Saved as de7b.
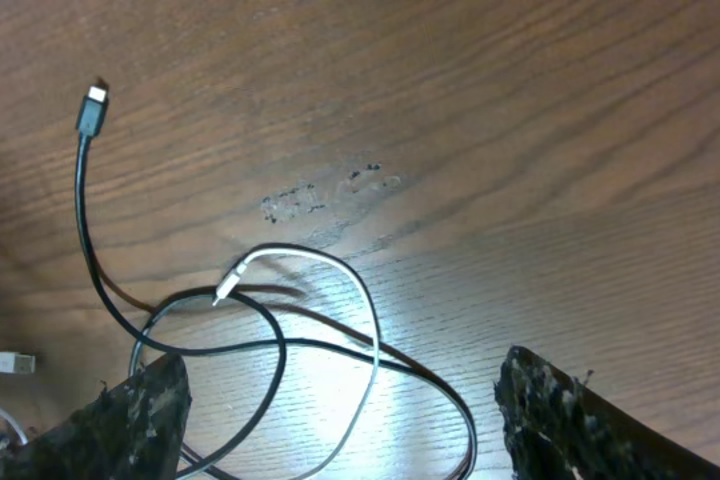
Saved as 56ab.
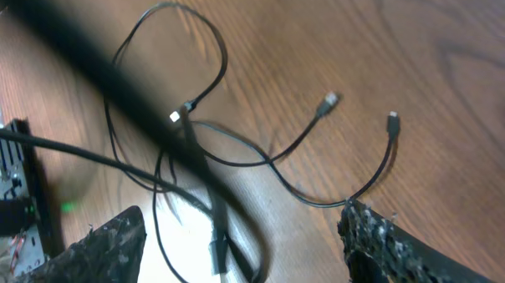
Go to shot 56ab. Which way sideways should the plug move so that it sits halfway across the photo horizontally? left
